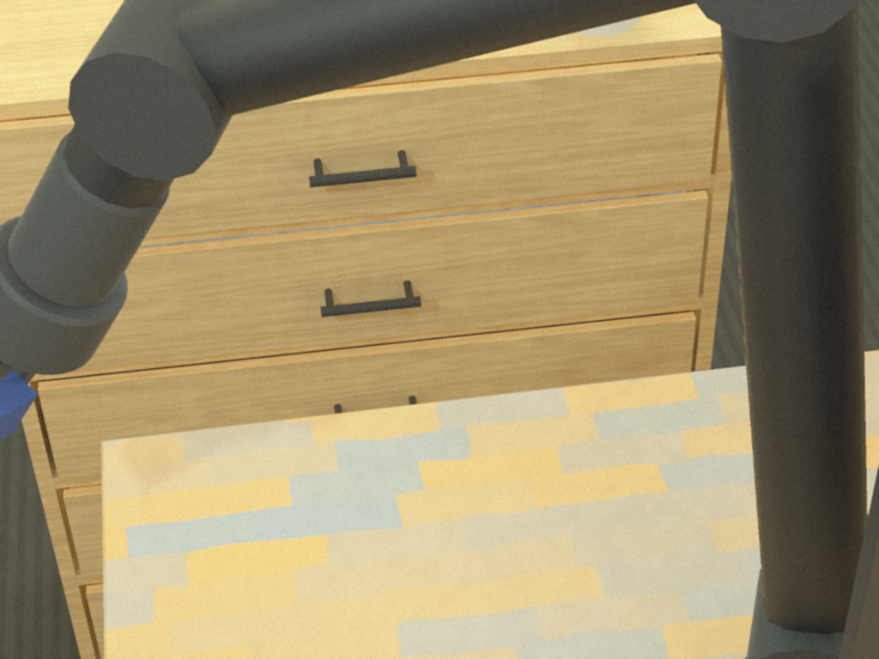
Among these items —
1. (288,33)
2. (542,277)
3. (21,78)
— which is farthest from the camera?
(542,277)

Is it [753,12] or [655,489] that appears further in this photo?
[655,489]

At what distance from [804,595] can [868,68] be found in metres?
2.313

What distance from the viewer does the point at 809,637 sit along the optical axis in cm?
99.1

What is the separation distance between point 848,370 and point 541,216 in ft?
3.206

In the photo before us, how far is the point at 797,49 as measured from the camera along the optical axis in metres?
0.752

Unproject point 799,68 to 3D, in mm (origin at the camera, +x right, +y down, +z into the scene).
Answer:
(148, -107, 758)

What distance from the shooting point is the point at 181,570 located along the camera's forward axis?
3.975 ft

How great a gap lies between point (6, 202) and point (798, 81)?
1.125 meters

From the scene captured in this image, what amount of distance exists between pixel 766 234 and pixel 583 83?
935 millimetres

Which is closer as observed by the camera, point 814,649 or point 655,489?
point 814,649

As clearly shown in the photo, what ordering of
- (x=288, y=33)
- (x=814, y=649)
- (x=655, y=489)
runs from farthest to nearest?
(x=655, y=489) → (x=814, y=649) → (x=288, y=33)

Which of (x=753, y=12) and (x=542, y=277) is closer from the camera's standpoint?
(x=753, y=12)

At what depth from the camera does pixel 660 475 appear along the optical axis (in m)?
1.264

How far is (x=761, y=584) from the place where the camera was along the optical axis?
3.445ft

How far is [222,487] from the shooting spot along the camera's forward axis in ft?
4.148

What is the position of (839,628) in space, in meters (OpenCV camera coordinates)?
(0.215, 0.161, 0.991)

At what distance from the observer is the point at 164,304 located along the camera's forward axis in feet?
6.071

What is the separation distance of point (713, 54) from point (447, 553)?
0.716 meters

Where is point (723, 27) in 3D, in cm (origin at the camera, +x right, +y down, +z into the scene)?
(11.9, -12.7, 77.4)

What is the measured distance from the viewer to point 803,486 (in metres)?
0.919

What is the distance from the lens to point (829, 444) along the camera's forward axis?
90.1 cm

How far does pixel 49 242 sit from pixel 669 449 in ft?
1.666
